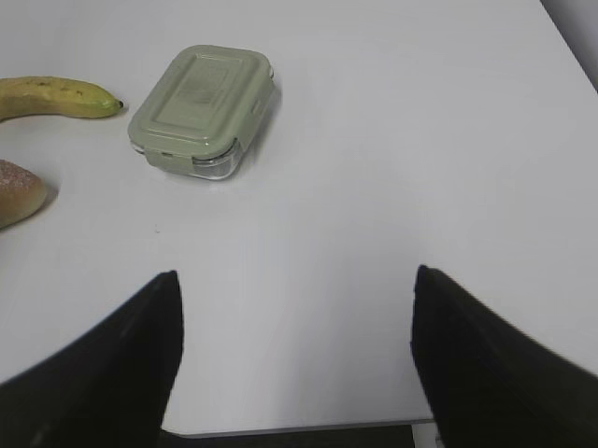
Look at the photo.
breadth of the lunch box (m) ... 0.109
